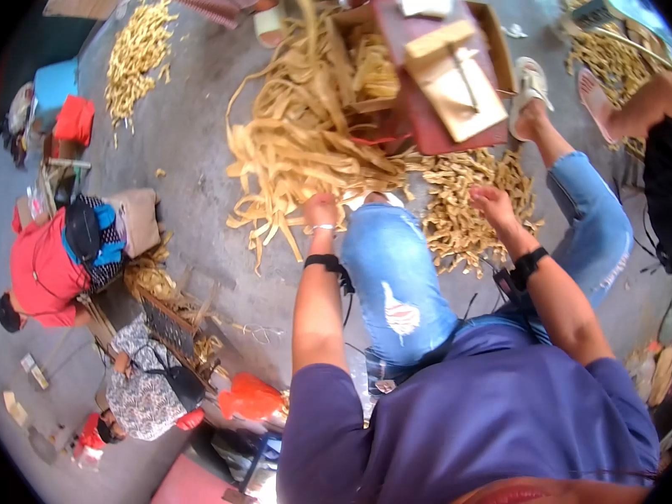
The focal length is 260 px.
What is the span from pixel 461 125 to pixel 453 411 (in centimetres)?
29.4

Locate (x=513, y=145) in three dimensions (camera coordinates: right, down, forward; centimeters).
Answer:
(51.0, -30.5, 56.5)

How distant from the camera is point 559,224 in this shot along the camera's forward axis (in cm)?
57.0

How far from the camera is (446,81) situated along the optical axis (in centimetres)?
21.9

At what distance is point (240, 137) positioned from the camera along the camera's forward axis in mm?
752

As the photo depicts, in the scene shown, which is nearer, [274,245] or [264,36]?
[264,36]

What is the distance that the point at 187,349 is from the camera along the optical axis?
89.0 centimetres

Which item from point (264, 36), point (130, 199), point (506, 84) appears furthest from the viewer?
point (130, 199)

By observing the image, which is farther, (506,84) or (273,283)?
(273,283)

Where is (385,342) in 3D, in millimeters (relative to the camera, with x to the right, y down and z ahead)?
(72, 133, 359)

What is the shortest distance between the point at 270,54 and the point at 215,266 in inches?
34.23

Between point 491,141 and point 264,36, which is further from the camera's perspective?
point 264,36

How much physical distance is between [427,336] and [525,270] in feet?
0.62

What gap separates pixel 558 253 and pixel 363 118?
54.3 cm

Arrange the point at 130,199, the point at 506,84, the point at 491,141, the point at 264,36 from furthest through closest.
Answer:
1. the point at 130,199
2. the point at 264,36
3. the point at 506,84
4. the point at 491,141

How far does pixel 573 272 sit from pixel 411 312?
0.28m

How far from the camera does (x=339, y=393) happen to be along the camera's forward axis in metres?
0.26

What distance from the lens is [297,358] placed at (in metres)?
0.34

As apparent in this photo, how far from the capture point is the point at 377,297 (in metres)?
0.30

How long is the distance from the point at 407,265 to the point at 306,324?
180mm

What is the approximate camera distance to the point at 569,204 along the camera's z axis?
0.32 metres

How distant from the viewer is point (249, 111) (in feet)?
2.34

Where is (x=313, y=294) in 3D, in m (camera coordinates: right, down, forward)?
(-0.035, 0.067, 0.398)
